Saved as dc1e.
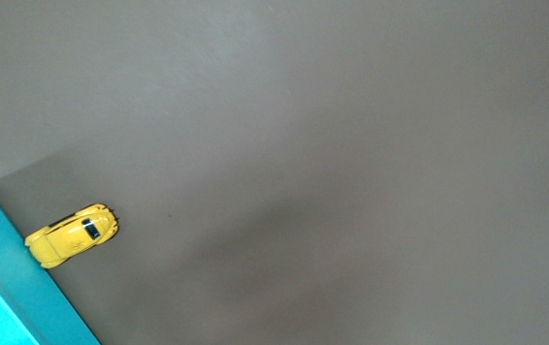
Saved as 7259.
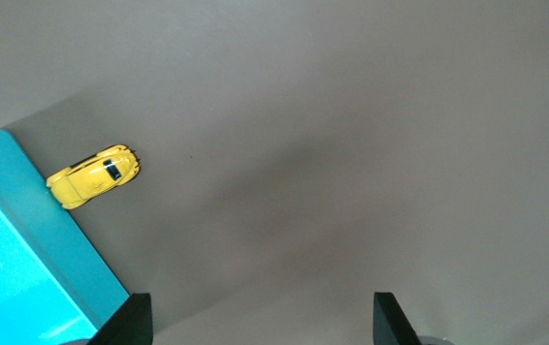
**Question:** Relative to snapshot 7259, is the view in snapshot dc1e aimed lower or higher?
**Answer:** higher

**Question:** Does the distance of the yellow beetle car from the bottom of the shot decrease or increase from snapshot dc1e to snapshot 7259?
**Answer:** increase

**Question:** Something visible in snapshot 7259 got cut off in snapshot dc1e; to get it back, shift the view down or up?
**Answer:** down

